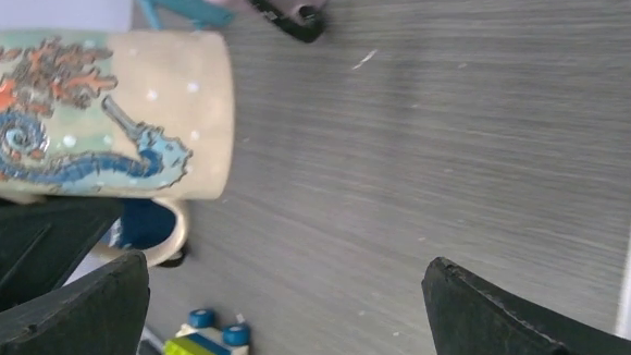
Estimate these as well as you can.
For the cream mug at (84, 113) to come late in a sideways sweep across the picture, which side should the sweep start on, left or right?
Right

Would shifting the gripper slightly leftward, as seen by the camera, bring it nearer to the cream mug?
Yes

